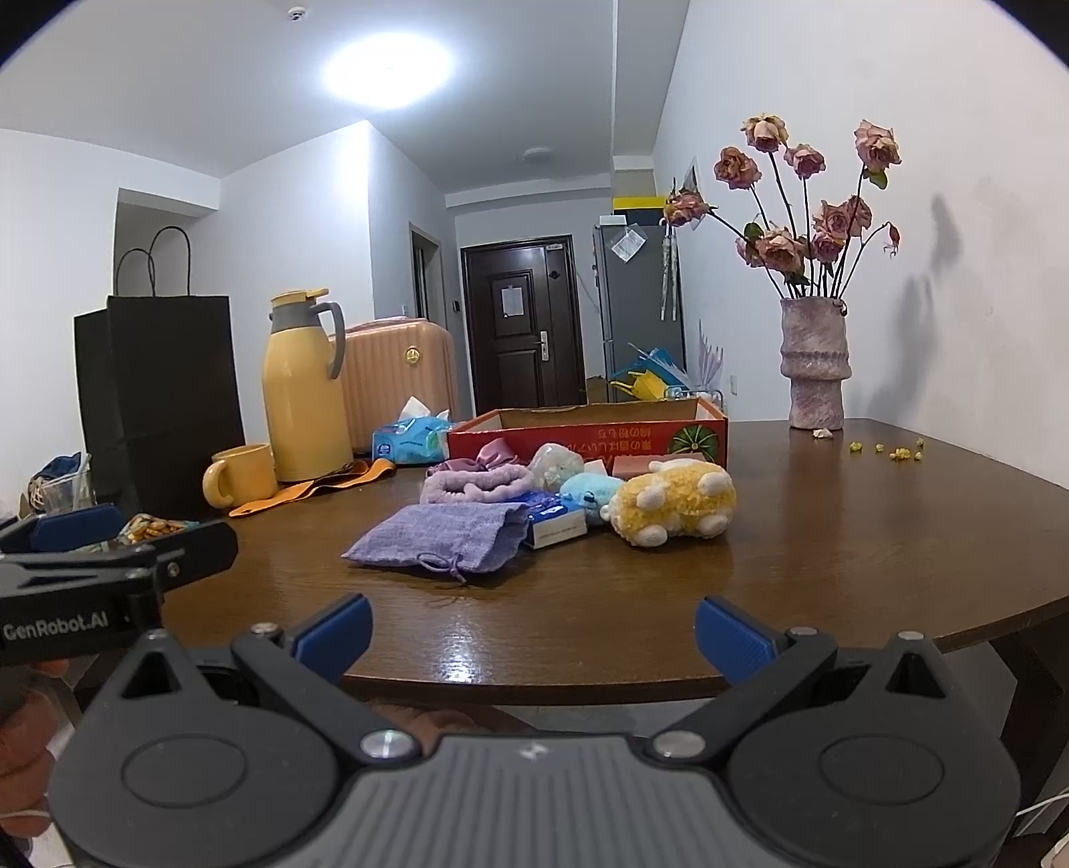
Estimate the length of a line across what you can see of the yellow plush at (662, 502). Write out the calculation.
Actual size ~ 10.8 cm
Endpoints: (601, 512), (735, 492)
Apparent size = sqrt((735 - 601)**2 + (512 - 492)**2) = 135 px
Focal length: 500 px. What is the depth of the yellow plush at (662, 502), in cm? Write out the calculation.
Depth = focal length * actual size / apparent size = 500 * 10.8 / 135 = 40.0 cm
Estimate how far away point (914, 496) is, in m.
0.410
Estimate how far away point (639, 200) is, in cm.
306.8
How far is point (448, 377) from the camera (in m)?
0.896
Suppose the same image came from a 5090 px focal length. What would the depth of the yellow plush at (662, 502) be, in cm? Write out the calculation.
Depth = focal length * actual size / apparent size = 5090 * 10.8 / 135 = 407.2 cm
